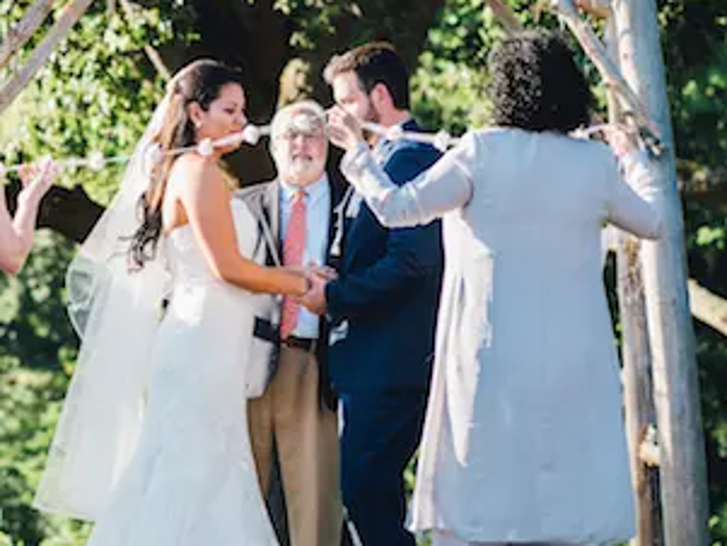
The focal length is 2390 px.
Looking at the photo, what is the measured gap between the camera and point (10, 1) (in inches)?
482

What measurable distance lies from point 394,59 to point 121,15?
5.57 meters

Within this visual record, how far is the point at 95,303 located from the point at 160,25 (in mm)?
4766

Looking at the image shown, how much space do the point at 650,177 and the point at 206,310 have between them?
1563 mm

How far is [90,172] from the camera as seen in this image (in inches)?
676

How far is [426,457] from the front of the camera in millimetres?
7271

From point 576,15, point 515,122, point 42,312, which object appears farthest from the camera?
point 42,312

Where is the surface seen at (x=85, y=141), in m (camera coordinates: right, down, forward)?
(-1.86, -0.88, 15.96)

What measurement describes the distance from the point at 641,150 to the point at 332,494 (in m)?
1.78

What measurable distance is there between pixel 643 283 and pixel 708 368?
13822mm

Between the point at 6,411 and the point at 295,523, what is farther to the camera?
the point at 6,411

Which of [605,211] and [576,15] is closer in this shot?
[605,211]

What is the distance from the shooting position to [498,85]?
286 inches

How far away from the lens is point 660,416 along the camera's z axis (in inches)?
333

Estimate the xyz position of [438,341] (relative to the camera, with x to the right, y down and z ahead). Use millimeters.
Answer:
(232, 213, 7397)

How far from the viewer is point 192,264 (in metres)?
8.13

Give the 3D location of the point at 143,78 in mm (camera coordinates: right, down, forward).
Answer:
(-1347, -1192, 14584)

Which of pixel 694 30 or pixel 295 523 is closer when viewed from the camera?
pixel 295 523

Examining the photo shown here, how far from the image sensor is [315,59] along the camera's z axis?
13817 millimetres

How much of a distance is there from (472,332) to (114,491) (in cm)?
153

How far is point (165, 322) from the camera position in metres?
8.16

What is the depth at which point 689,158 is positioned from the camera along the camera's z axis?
19479mm

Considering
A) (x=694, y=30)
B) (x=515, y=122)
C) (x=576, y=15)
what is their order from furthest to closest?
(x=694, y=30) > (x=576, y=15) > (x=515, y=122)
